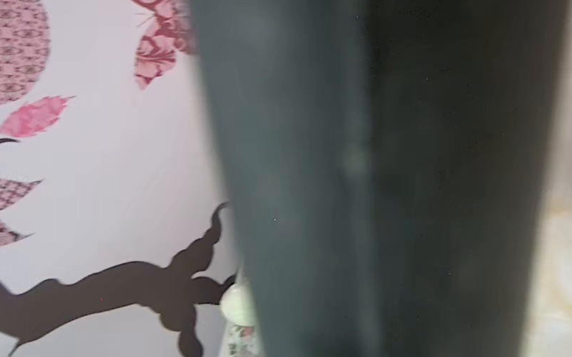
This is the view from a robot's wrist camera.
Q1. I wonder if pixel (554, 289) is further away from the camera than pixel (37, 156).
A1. No

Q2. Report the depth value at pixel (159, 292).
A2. Approximately 71.8 cm.

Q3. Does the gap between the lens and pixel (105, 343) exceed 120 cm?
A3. No

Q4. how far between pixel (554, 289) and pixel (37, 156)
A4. approx 58.1 cm

